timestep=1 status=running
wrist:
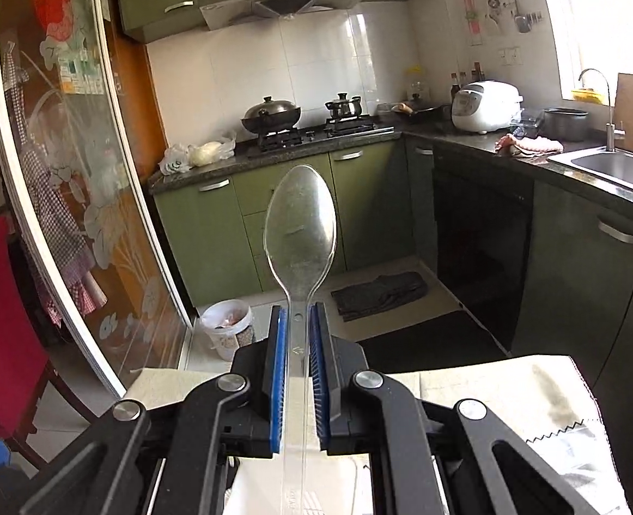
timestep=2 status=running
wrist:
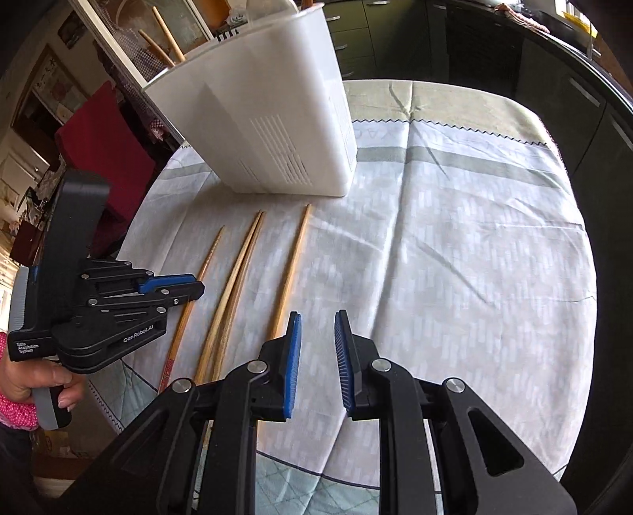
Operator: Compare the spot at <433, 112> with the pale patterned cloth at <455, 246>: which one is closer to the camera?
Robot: the pale patterned cloth at <455, 246>
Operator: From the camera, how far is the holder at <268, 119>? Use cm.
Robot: approx. 14.1 cm
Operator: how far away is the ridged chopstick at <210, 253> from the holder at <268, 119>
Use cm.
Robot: approx. 14.5 cm
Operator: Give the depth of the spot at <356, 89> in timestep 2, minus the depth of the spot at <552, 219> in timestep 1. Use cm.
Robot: -45.7 cm
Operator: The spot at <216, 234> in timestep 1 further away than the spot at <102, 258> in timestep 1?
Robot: yep
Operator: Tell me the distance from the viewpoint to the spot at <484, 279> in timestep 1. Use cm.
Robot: approx. 118.9 cm
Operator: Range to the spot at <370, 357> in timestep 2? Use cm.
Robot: approx. 8.7 cm
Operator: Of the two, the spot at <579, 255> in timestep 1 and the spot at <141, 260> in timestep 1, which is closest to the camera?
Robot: the spot at <579, 255> in timestep 1
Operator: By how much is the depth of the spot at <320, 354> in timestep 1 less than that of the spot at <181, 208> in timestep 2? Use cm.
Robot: 18.5 cm
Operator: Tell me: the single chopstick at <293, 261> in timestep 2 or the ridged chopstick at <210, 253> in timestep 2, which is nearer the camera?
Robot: the single chopstick
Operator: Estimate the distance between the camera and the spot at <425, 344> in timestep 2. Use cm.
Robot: approx. 14.6 cm
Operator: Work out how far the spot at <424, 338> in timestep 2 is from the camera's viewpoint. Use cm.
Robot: approx. 14.8 cm
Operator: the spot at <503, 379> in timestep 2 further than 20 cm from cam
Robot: nope
